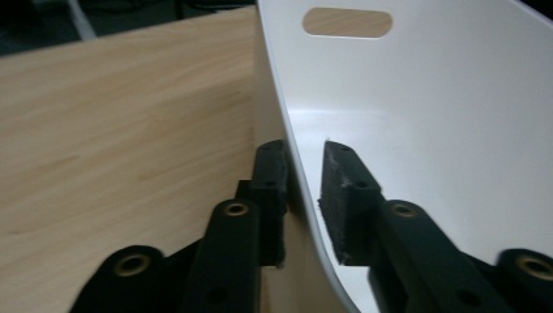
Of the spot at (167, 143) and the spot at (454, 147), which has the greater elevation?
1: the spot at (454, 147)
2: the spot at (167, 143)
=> 1: the spot at (454, 147)
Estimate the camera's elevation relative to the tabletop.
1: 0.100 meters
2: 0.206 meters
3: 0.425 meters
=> 2: 0.206 meters
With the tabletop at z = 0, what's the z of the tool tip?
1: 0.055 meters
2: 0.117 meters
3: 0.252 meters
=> 2: 0.117 meters
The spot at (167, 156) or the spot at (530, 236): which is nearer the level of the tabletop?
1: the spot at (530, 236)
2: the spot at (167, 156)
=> 2: the spot at (167, 156)
